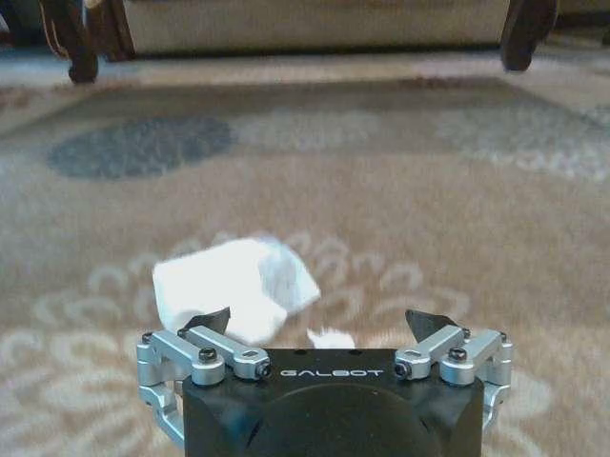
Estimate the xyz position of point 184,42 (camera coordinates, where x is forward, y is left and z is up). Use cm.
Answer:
(165.4, 51.6, 84.2)

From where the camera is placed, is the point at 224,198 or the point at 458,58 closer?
the point at 224,198

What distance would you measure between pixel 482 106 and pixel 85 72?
130.0cm

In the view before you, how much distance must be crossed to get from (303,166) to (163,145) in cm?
30.8

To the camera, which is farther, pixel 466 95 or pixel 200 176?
pixel 466 95

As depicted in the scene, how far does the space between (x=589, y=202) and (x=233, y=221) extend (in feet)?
1.55

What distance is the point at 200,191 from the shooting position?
56.2 centimetres

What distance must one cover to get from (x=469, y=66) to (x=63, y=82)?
150.4 cm

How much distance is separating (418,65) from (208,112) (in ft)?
2.98

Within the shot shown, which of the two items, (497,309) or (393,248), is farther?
(393,248)

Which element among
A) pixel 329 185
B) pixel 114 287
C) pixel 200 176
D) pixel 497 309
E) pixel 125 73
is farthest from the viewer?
pixel 125 73

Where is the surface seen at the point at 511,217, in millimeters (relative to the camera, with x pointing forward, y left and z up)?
(470, -267, 17)

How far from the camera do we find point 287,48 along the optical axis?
1.68m

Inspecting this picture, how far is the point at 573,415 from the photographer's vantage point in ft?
0.82

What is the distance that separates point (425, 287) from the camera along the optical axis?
0.36 metres

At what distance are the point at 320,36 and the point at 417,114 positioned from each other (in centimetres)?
98.1

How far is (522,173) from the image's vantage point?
1.891 ft

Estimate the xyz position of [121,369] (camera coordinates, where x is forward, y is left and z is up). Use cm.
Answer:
(29.5, 14.2, -11.1)

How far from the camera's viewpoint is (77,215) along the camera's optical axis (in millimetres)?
510

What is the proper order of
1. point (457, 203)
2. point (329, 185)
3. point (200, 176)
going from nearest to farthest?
point (457, 203) < point (329, 185) < point (200, 176)

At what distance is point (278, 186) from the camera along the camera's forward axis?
1.867 ft

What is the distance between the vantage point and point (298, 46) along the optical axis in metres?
1.66

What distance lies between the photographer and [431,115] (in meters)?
0.85
